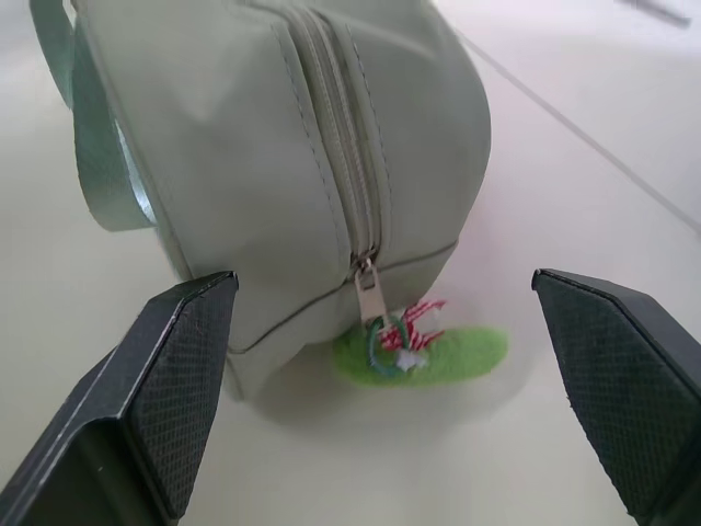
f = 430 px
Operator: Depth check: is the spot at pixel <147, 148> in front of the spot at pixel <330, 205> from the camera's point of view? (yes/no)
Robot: Yes
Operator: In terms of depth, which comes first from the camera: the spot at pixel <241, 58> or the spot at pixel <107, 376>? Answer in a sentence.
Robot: It's the spot at pixel <107, 376>.
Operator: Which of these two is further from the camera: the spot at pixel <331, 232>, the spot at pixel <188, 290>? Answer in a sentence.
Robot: The spot at pixel <331, 232> is deeper.
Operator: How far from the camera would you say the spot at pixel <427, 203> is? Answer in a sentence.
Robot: It's roughly 141 mm from the lens.
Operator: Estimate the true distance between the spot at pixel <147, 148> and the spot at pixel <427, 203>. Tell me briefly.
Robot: Straight line: 85 mm.
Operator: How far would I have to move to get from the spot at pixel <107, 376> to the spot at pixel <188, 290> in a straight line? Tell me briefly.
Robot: Somewhere around 26 mm.
